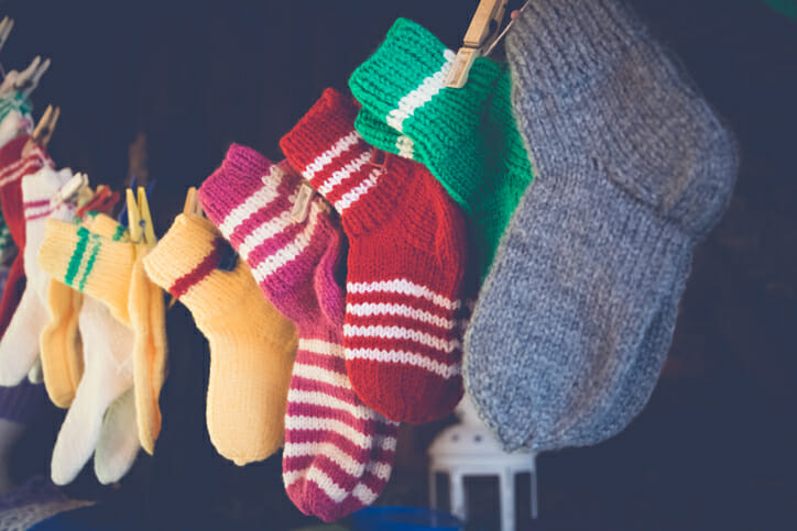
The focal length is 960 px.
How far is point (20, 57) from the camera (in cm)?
66.1
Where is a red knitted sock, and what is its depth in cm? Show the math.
Position in the image: (389, 264)
Edges: (336, 92), (435, 416)
Size in pixels = √((435 - 336)² + (416 - 92)²) = 339 px
Actual size ≈ 12.7 cm
Depth = focal length × actual size / size in pixels = 960 × 12.7 / 339 = 36.0 cm
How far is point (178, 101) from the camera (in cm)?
58.0
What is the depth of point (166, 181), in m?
0.59
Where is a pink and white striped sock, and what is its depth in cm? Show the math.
Position in the image: (315, 303)
Edges: (249, 148), (355, 508)
Size in pixels = √((355 - 249)² + (508 - 148)²) = 375 px
Actual size ≈ 15.8 cm
Depth = focal length × actual size / size in pixels = 960 × 15.8 / 375 = 40.4 cm
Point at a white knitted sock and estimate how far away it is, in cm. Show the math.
Position in the image: (93, 388)
Edges: (66, 483), (108, 309)
Size in pixels = √((108 - 66)² + (483 - 309)²) = 179 px
Actual size ≈ 9.2 cm
Depth = focal length × actual size / size in pixels = 960 × 9.2 / 179 = 49.3 cm
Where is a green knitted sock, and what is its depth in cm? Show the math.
Position in the image: (446, 126)
Edges: (382, 43), (512, 210)
Size in pixels = √((512 - 382)² + (210 - 43)²) = 212 px
Actual size ≈ 7.7 cm
Depth = focal length × actual size / size in pixels = 960 × 7.7 / 212 = 34.9 cm
